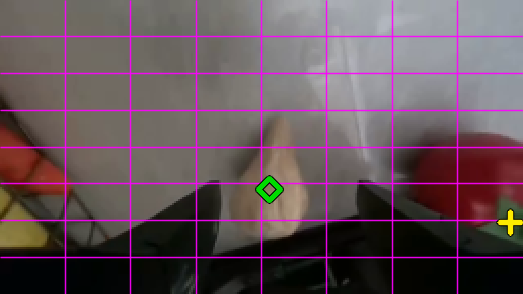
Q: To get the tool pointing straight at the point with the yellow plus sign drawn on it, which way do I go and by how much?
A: right 118 mm and down 30 mm
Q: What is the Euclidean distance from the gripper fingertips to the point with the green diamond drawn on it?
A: 36 mm
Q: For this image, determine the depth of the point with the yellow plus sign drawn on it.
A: 138 mm
